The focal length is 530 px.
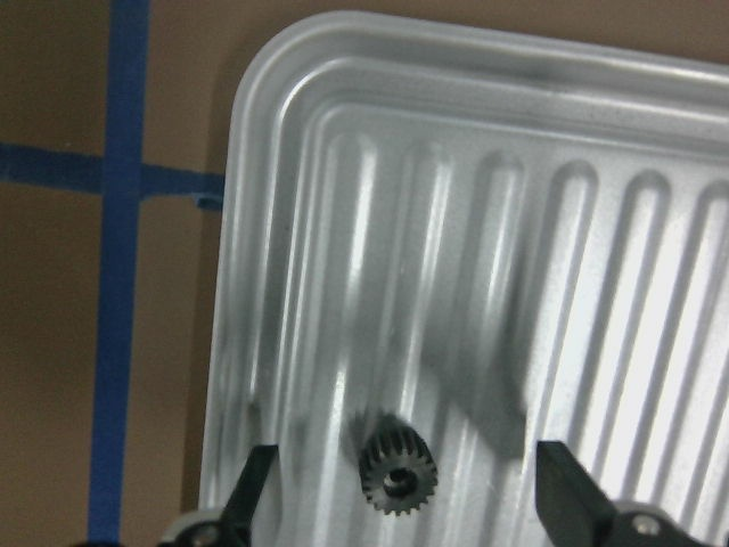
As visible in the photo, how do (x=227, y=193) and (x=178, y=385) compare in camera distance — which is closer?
(x=227, y=193)

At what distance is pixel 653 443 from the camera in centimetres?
15.9

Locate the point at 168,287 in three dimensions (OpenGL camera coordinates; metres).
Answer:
(-0.056, -0.004, -0.149)

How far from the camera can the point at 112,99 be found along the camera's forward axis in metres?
0.14

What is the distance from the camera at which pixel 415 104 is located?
0.456 ft

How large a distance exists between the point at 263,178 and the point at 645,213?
0.341ft

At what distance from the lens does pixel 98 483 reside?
16.1 cm

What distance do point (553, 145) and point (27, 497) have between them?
186 millimetres

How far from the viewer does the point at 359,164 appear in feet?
0.47

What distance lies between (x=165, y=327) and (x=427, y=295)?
0.07 meters

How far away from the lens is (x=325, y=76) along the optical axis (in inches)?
5.34

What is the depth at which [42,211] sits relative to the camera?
0.14m

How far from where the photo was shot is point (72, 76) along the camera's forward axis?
0.14 m

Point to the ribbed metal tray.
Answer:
[342, 35]

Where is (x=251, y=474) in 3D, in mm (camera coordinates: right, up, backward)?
(-29, -50, -132)

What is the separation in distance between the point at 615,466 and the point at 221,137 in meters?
0.15
